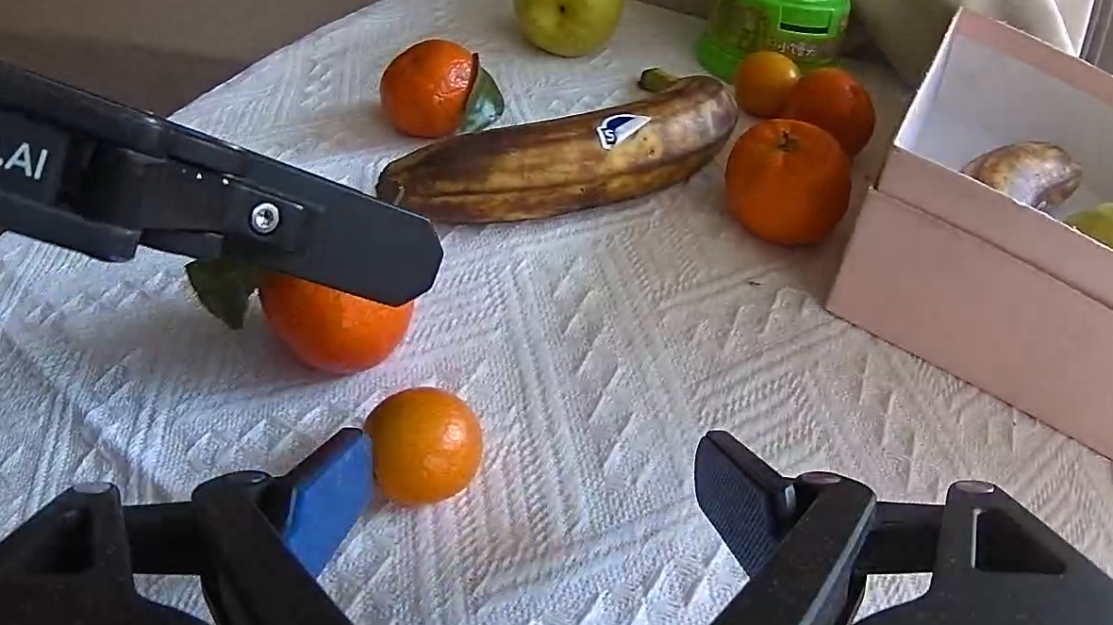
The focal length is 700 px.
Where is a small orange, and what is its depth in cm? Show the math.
Location: (425, 447)
Edge pixels: (415, 387), (434, 503)
Span in the image = √((434 − 415)² + (503 − 387)²) = 118 px
Physical span ≈ 2.9 cm
Depth = focal length × physical span ÷ span in the image = 700 × 2.9 ÷ 118 = 17.2 cm
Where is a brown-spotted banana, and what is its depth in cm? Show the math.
Location: (572, 164)
Edge pixels: (547, 119), (576, 211)
Span in the image = √((576 − 547)² + (211 − 119)²) = 96 px
Physical span ≈ 3.5 cm
Depth = focal length × physical span ÷ span in the image = 700 × 3.5 ÷ 96 = 25.5 cm
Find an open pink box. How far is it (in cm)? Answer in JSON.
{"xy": [1024, 320], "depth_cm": 18.0}
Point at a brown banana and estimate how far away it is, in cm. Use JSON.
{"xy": [1024, 173], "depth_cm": 24.5}
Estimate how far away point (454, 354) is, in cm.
21.3
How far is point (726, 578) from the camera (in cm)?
15.9
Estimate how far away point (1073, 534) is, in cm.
15.7
